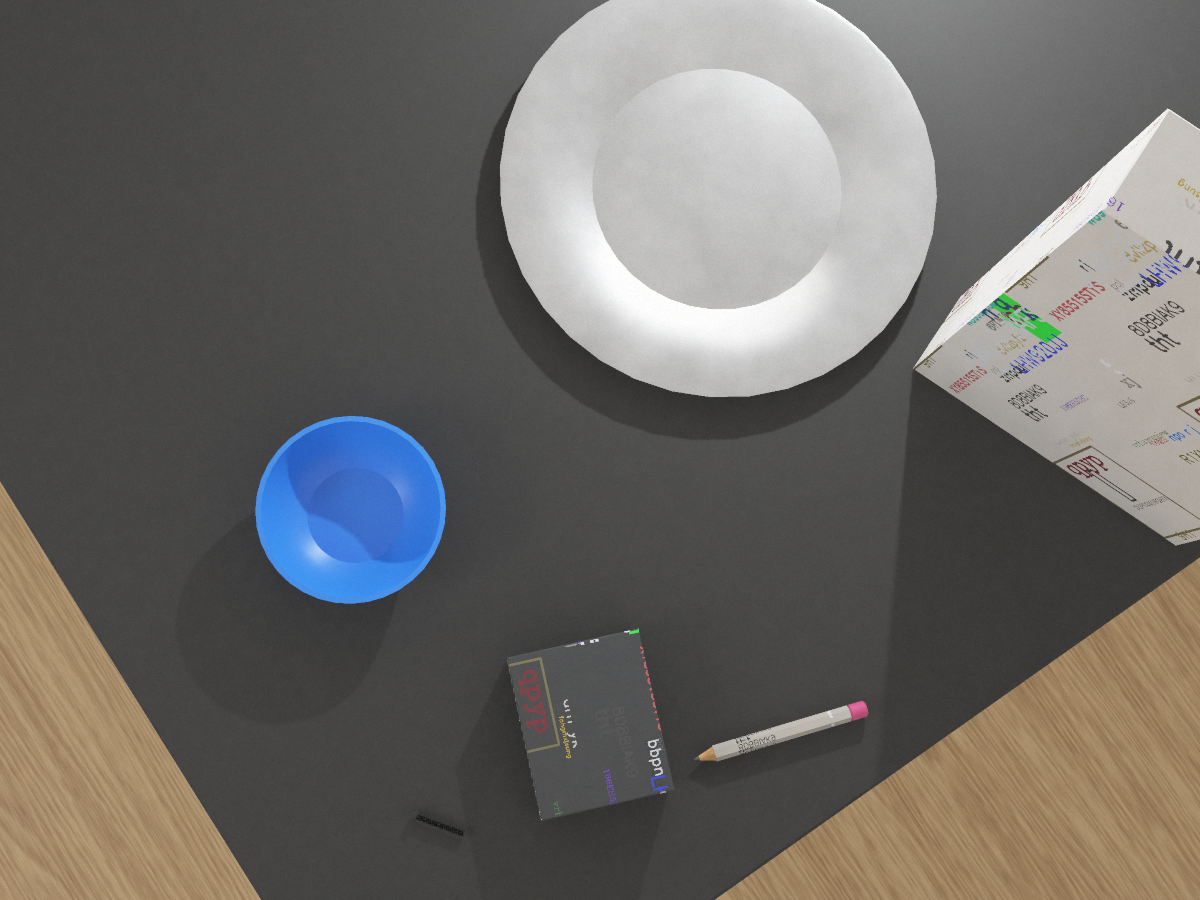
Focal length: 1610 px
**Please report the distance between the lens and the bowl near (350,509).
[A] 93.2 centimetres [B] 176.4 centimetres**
[A] 93.2 centimetres

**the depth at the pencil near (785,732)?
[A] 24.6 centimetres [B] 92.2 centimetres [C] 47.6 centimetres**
[B] 92.2 centimetres

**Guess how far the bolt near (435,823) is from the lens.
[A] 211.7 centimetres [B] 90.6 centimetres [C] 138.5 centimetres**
[B] 90.6 centimetres

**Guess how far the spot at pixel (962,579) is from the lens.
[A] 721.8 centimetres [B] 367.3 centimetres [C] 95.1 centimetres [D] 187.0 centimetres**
[C] 95.1 centimetres

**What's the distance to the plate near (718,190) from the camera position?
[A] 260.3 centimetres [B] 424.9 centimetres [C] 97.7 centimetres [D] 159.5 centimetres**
[C] 97.7 centimetres

